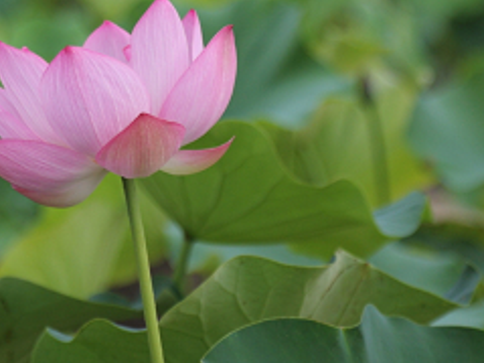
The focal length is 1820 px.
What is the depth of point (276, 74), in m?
1.754
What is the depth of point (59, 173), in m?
1.218
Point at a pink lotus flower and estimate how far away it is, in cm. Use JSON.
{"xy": [106, 106], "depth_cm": 120.2}
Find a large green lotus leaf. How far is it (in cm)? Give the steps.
Position in the image: (274, 201)
Opposite edges: (144, 179), (412, 230)
Size in pixels = sqrt((412 - 144)**2 + (230 - 179)**2) = 273 px
Physical size ~ 20.3 cm
Depth = focal length * physical size / size in pixels = 1820 * 20.3 / 273 = 135.3 cm
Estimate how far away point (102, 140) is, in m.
1.206
